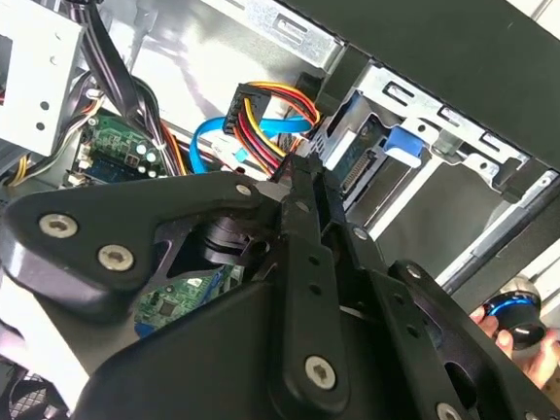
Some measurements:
How far off is the surface at (28,357) from whoever took this picture? -> Approximately 72 mm.
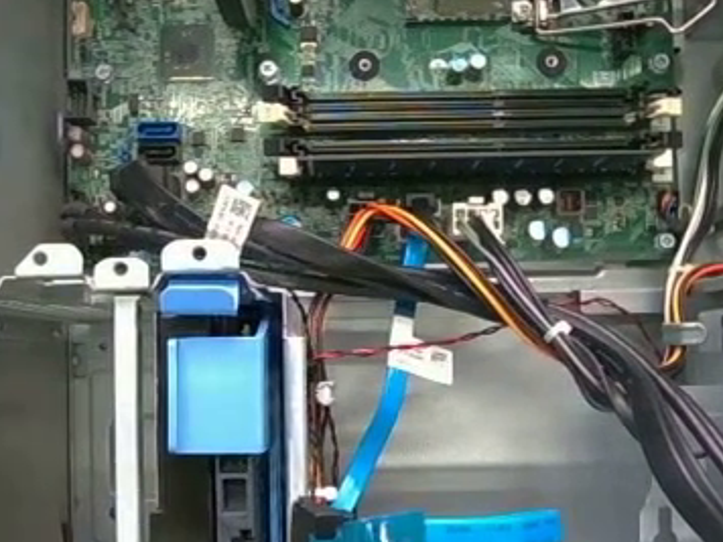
How far off is the surface at (529,204) from whoever took this picture? -> Approximately 327 mm.
